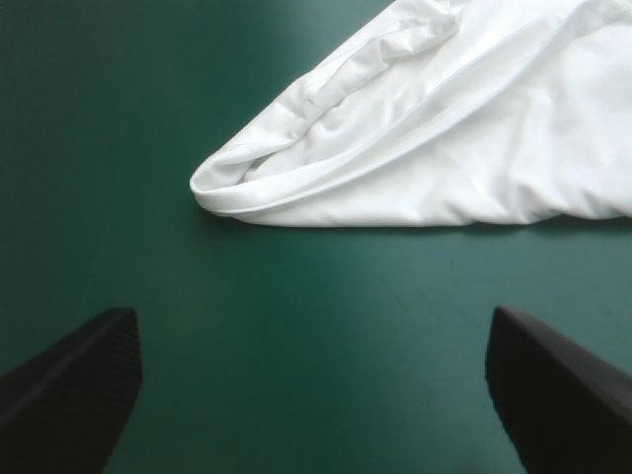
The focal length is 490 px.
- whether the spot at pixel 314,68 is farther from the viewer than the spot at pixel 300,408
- Yes
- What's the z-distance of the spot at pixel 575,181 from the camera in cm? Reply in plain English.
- Roughly 26.2 centimeters.
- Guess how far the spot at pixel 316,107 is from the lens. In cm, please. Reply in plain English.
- The camera is 32.7 centimeters from the spot at pixel 316,107.
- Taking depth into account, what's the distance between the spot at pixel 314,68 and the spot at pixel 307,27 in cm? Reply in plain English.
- 5.3 centimeters or so.
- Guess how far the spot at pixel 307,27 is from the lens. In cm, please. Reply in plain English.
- Close to 38.5 centimeters.
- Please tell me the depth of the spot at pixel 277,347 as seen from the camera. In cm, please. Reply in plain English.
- Close to 24.4 centimeters.
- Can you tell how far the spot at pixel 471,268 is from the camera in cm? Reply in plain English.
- It's 24.7 centimeters away.
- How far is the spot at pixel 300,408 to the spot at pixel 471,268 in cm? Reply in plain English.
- Estimated: 10.8 centimeters.
